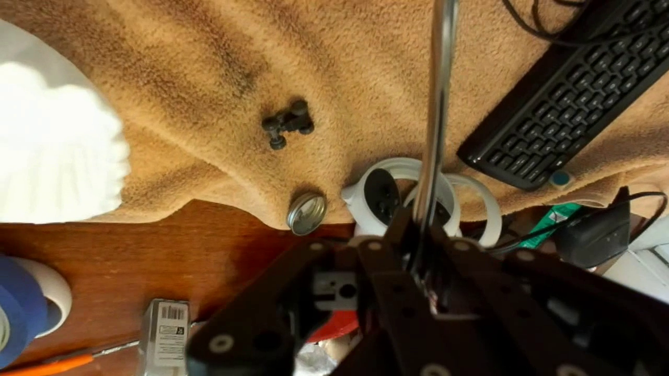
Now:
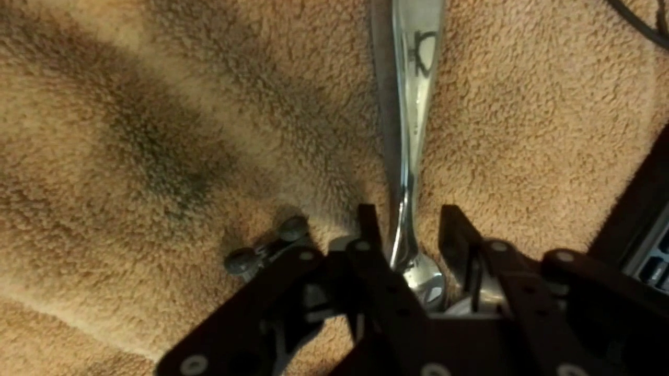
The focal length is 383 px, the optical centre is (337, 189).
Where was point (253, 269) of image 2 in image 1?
[276, 129]
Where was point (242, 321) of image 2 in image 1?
on the gripper
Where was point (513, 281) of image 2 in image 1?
on the gripper
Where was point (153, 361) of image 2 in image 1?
[216, 170]
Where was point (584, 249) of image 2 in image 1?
[463, 138]
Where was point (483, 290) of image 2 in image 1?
on the gripper
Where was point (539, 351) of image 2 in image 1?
on the gripper
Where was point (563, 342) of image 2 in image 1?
on the gripper
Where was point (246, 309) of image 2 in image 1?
on the gripper
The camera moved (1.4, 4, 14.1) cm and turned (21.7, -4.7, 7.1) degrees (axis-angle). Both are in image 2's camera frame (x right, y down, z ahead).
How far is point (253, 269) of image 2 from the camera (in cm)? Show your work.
Match in image 1: (276, 129)
Lens distortion: small
With the camera's turn undone = (276, 129) rotated by (-21.7, 4.7, -7.1) degrees = (310, 282)
Disparity in x = 310 - 253 = 57 px
Pixels from centre = 310 - 337 = -27 px
Depth = (focal length × move right - pixels from centre × move ahead) / disparity = (383 × 1.4 - (-27) × 14.1) / 57 = (536.2 - (-380.7)) / 57 = 916.9 / 57 = 16.1 cm
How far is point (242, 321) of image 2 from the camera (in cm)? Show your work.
Match in image 1: it moves with the camera, so can't triangulate
Depth ≈ 9.1 cm
